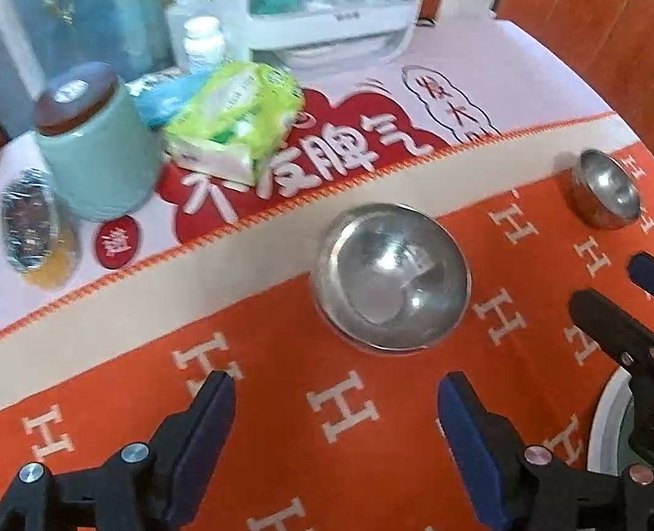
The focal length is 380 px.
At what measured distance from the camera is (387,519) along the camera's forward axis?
0.251 m

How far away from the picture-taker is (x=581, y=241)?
15.44 inches

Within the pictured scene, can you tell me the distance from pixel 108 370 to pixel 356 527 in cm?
24.6

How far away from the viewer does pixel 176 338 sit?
0.305 metres

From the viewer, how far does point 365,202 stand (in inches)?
15.04

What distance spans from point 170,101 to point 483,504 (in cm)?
46.1

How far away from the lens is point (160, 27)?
430 millimetres

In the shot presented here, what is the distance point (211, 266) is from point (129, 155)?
13.4cm

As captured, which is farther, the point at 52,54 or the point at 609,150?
the point at 609,150

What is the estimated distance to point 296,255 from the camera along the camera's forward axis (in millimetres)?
350

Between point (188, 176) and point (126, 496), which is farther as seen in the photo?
point (188, 176)

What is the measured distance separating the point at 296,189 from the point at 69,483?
35.0cm

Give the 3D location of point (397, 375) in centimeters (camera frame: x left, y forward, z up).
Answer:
(-5.9, 30.7, -9.2)

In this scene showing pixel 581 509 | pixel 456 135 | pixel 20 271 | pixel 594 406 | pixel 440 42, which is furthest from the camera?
pixel 440 42

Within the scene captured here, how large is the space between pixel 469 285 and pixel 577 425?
197 mm

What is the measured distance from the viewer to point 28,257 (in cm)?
27.8

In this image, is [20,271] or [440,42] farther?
[440,42]

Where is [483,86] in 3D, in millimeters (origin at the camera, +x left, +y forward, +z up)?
(-241, 511, 281)

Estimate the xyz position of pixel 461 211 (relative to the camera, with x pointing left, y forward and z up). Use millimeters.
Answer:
(-144, 390, 58)

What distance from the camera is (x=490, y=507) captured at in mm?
67

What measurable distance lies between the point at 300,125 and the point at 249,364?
0.281 meters

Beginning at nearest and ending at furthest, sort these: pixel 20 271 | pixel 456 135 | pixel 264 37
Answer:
pixel 20 271 → pixel 264 37 → pixel 456 135

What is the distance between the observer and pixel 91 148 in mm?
269
